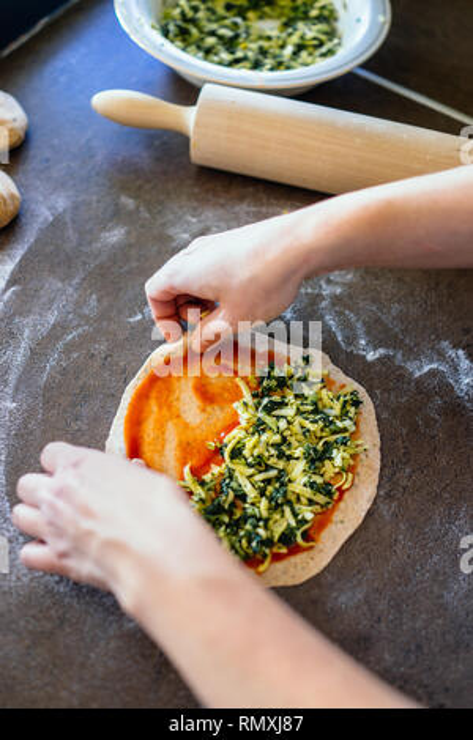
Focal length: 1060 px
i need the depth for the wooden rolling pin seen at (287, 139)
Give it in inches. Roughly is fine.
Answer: 37in
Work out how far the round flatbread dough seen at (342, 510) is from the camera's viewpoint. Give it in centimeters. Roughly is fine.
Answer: 79cm
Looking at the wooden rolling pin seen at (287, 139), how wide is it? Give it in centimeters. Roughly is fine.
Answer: 7cm
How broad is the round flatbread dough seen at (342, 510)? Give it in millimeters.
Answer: 197mm
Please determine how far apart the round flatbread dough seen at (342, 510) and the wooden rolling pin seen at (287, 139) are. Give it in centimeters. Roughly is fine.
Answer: 34cm
